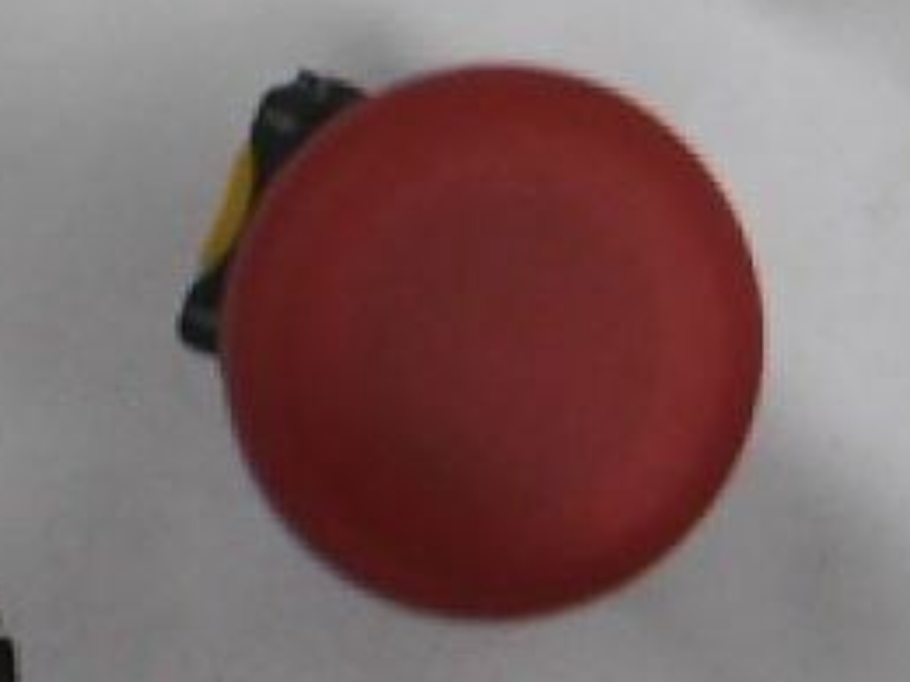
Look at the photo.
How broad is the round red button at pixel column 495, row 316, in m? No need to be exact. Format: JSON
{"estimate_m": 0.04}
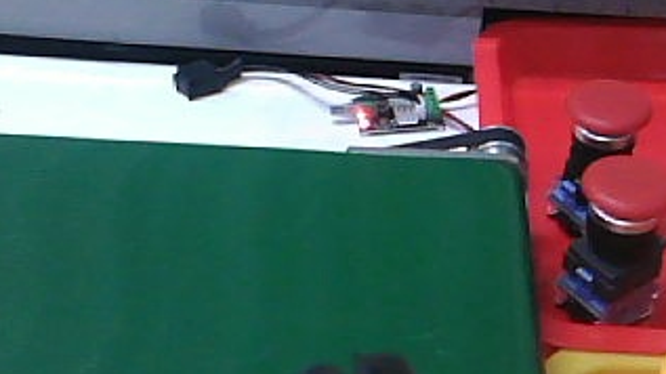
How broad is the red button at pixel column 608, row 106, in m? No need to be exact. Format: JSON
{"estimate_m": 0.03}
